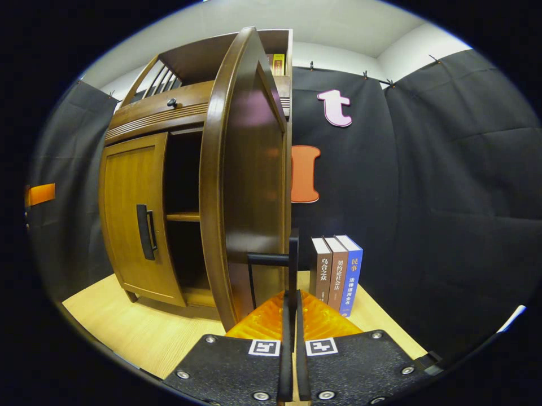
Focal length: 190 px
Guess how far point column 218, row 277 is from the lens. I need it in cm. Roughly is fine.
Approx. 11 cm.
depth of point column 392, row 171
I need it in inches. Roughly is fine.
Approx. 35 in.
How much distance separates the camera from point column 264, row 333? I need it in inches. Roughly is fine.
Approx. 3 in.
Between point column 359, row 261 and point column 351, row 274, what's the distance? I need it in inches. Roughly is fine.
Approx. 2 in.
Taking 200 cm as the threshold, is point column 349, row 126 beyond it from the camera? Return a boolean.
False
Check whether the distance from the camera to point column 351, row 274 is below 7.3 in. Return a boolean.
False
